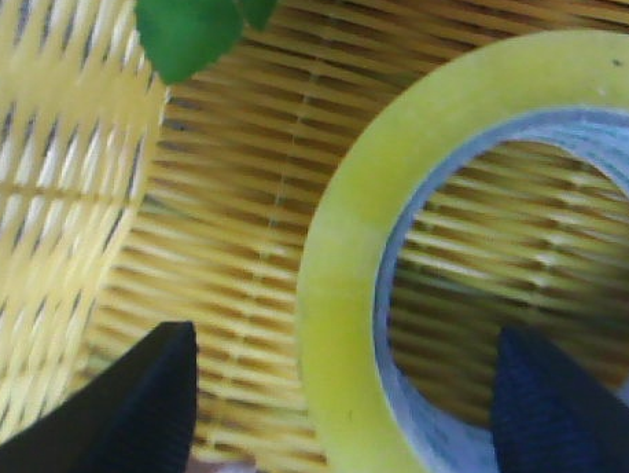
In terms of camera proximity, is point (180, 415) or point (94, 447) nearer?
point (94, 447)

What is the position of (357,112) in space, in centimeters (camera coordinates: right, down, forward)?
(1.1, -3.2, 17.5)

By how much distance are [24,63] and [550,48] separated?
3.93 inches

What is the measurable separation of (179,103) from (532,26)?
93 millimetres

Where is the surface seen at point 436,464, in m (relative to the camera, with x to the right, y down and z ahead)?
(0.024, 0.044, 0.134)

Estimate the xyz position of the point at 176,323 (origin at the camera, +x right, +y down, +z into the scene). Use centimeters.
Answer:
(-2.2, 1.4, 11.2)

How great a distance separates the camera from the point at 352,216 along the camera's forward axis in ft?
0.427

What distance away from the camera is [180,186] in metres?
0.177

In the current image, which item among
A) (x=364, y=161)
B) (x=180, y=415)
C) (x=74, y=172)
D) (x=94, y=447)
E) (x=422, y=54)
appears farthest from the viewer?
(x=422, y=54)

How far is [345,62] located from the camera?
0.173m

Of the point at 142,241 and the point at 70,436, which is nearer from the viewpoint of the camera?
the point at 70,436

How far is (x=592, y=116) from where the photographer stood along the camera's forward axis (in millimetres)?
129

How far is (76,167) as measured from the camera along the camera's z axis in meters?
0.150

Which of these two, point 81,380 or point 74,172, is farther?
point 81,380

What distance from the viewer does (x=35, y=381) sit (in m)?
0.160

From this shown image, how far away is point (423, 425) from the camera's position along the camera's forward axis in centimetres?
14.5

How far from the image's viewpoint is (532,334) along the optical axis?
10.9cm

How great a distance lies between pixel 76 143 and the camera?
0.148 m

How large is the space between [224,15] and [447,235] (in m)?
0.078

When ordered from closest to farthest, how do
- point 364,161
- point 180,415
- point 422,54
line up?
point 180,415
point 364,161
point 422,54

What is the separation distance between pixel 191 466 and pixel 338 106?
9.6 centimetres

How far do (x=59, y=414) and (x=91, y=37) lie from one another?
0.086 m
